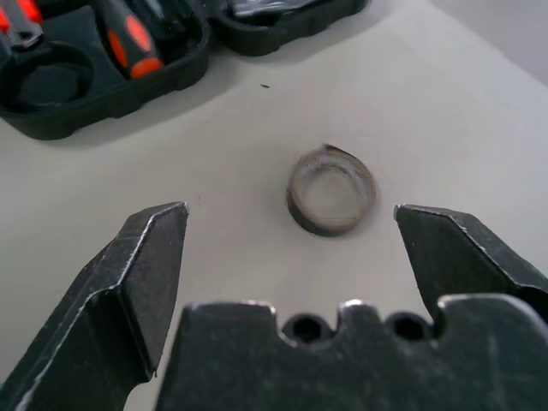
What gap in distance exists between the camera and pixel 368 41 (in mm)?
257

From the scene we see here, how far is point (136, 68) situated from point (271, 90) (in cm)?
8.6

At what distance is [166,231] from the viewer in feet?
0.271

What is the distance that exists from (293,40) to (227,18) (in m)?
0.052

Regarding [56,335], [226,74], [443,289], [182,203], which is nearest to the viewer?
[56,335]

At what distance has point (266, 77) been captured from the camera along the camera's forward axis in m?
0.235

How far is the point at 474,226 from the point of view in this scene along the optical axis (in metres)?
0.074

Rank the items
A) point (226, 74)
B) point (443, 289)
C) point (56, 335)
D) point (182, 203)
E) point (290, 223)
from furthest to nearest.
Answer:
point (226, 74)
point (290, 223)
point (182, 203)
point (443, 289)
point (56, 335)

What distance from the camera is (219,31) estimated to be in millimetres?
236

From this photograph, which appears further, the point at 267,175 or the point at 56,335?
the point at 267,175

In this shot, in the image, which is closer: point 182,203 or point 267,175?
point 182,203

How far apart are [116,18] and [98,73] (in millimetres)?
40

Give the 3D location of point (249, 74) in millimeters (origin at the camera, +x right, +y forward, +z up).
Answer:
(-14, 237, 89)

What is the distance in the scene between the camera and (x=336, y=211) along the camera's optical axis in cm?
18.7

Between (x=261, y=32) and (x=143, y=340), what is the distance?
21.9cm

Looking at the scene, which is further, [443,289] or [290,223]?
[290,223]

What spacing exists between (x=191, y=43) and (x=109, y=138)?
8.4cm

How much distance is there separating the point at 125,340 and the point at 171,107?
0.610 ft

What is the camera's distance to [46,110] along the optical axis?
0.649ft

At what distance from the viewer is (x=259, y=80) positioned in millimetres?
234

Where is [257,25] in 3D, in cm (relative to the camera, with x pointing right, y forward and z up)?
(-0.9, 23.4, 12.2)

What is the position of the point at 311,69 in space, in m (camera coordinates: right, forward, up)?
(0.029, 0.239, 0.094)

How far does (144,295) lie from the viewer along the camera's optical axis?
0.213 feet
